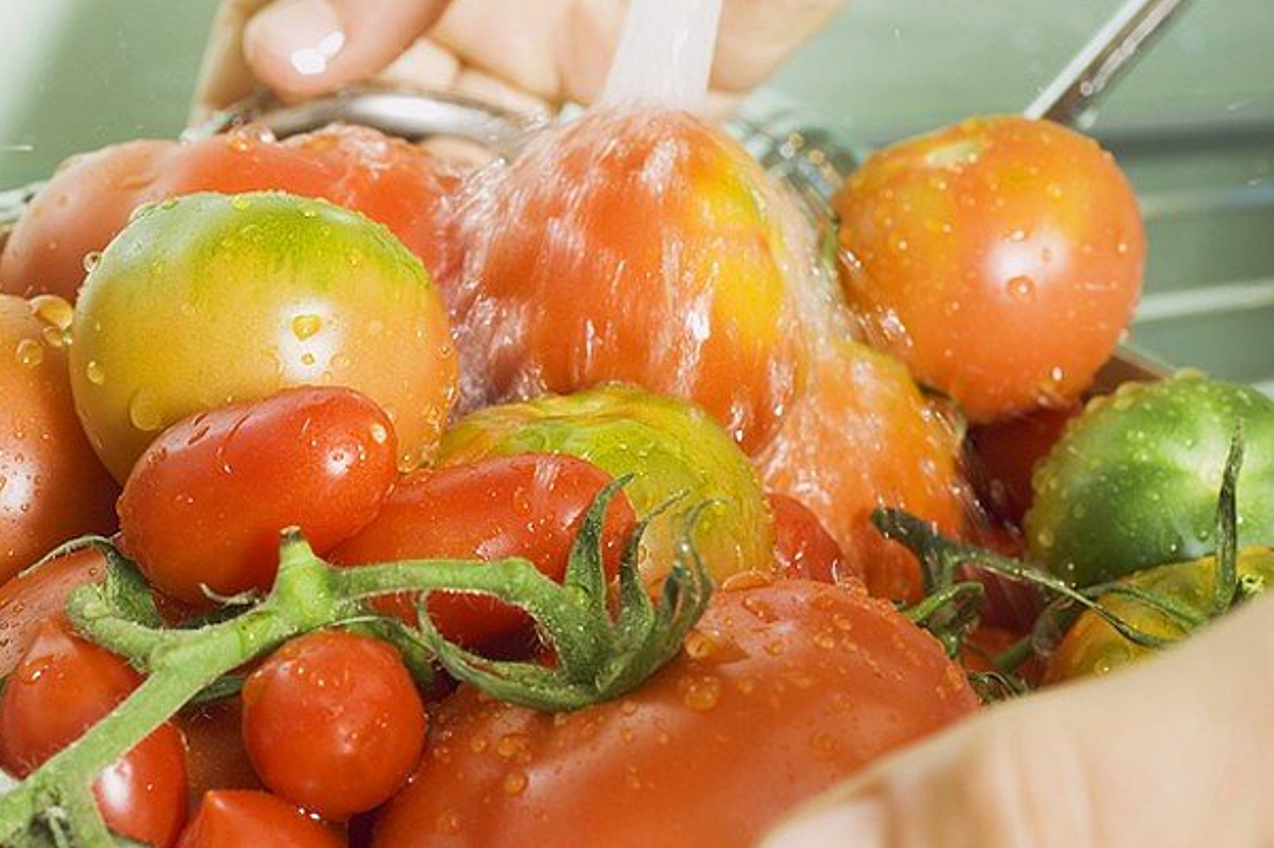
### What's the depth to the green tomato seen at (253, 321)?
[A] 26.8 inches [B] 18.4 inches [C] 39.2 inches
[B]

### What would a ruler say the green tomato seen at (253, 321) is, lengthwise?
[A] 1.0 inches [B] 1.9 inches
[B]

